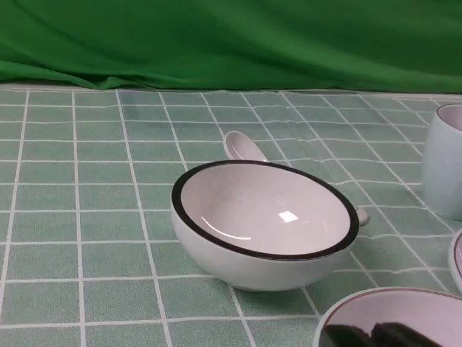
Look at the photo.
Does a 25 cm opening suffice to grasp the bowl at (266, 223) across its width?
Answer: yes
